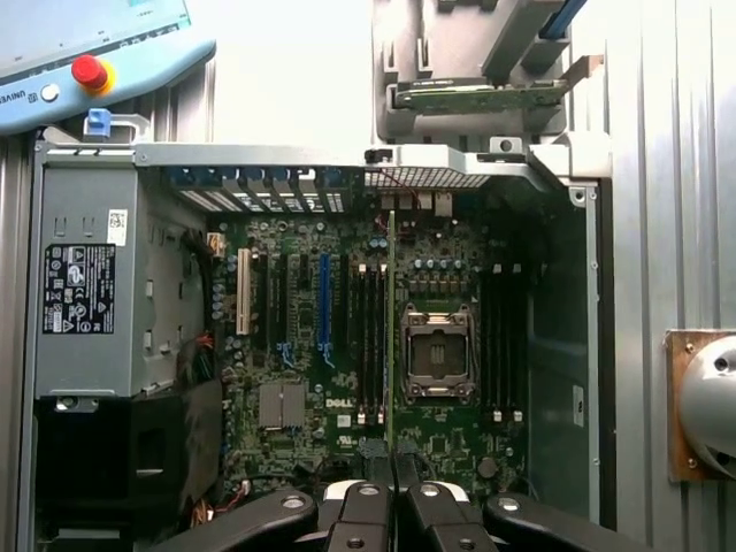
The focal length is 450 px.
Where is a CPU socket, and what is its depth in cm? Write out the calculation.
Location: (438, 339)
Opposite edges: (438, 313), (438, 397)
Span in pixels = 397 - 313 = 84 px
True span ≈ 8.5 cm
Depth = focal length × true span / span in pixels = 450 × 8.5 / 84 = 45.5 cm
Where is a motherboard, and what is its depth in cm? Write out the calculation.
Location: (372, 322)
Opposite edges: (217, 344), (524, 353)
Span in pixels = √((524 - 217)² + (353 - 344)²) = 307 px
True span ≈ 31.4 cm
Depth = focal length × true span / span in pixels = 450 × 31.4 / 307 = 46.0 cm
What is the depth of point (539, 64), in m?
0.50
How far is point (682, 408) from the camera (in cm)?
47.9
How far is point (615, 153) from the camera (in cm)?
49.7
